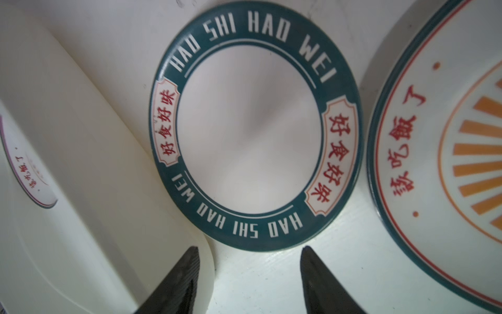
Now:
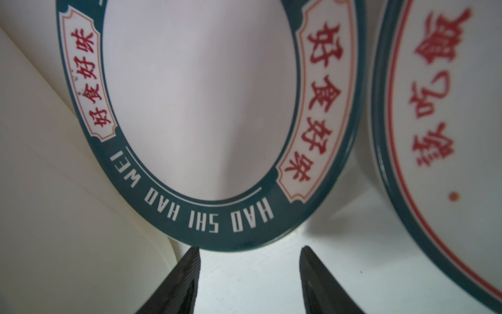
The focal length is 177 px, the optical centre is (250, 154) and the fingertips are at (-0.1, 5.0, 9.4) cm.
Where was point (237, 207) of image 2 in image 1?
[273, 219]
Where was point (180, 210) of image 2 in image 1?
[225, 220]
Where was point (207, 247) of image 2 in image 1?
[249, 248]
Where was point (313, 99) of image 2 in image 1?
[331, 152]
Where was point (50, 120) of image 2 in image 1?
[125, 147]
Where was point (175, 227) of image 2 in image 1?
[221, 233]
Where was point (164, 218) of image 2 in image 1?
[212, 226]
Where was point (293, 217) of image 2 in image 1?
[317, 226]
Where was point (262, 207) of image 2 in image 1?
[293, 219]
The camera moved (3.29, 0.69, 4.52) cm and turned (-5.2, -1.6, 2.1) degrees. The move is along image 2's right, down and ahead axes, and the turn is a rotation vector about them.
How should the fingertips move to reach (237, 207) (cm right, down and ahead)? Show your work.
In image 1: (273, 219)
Lens distortion: small
With the camera's turn undone = (273, 219) rotated by (5.2, 1.6, -2.1) degrees = (279, 201)
Parallax in x = 279 - 237 = 42 px
Pixels from centre = 279 - 250 = 29 px
Depth = (focal length × move right - pixels from centre × move ahead) / parallax = (177 × 3.29 - 29 × 4.52) / 42 = (582.33 - 131.08) / 42 = 451.25 / 42 = 10.7 cm
Right of the camera ≈ -0.8 cm
Down from the camera ≈ 3.0 cm
From the fingertips = (right, down, depth) - fingertips = (-0.8, 3.0, 10.7) - (-0.1, 5.0, 9.4) = (-0.7, -2.0, 1.3) cm
Would the fingertips close on that exact spot? no
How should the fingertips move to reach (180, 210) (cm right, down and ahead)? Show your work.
In image 1: (225, 220)
Lens distortion: small
With the camera's turn undone = (225, 220) rotated by (5.2, 1.6, -2.1) degrees = (233, 203)
Parallax in x = 233 - 180 = 53 px
Pixels from centre = 233 - 250 = -17 px
Depth = (focal length × move right - pixels from centre × move ahead) / parallax = (177 × 3.29 - (-17) × 4.52) / 53 = (582.33 - (-76.84)) / 53 = 659.17 / 53 = 12.4 cm
Right of the camera ≈ -4.9 cm
Down from the camera ≈ 3.7 cm
From the fingertips = (right, down, depth) - fingertips = (-4.9, 3.7, 12.4) - (-0.1, 5.0, 9.4) = (-4.8, -1.3, 3.0) cm
Would the fingertips close on that exact spot? no
